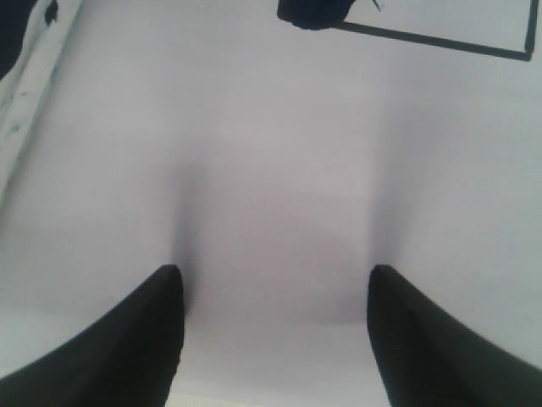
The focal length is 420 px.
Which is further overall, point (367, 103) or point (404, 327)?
point (367, 103)

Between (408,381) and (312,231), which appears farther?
(312,231)

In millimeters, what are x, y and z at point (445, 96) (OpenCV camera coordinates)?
(57, -29, 136)

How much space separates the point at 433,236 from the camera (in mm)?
132

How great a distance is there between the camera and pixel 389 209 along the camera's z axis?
133 millimetres

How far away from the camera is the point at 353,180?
134 mm

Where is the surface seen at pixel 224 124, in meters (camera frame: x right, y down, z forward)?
(-0.014, -0.020, 0.135)

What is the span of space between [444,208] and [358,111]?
0.041 m

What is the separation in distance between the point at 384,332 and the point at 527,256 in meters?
0.060

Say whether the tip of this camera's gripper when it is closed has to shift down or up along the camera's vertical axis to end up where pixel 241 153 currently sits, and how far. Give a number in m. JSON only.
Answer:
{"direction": "up", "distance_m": 0.042}

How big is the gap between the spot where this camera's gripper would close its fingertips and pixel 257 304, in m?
0.014

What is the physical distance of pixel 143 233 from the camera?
132 mm

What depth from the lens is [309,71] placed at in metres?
0.136

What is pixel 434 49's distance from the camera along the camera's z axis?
0.137 meters

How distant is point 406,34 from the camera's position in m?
0.138

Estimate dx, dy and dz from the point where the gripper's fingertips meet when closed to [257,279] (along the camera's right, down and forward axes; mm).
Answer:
(-6, -2, 12)

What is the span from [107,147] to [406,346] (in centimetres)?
10.4

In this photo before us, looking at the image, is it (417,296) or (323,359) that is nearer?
(417,296)

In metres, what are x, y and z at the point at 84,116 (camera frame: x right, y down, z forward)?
(-0.060, -0.022, 0.135)

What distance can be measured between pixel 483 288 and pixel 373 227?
0.125ft

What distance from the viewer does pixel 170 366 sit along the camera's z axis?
106 millimetres

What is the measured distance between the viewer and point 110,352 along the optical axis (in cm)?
7.5

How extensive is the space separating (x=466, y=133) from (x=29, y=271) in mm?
144

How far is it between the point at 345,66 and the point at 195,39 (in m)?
0.050

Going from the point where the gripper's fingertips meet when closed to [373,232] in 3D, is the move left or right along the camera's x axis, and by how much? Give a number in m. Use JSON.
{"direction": "right", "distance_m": 0.031}
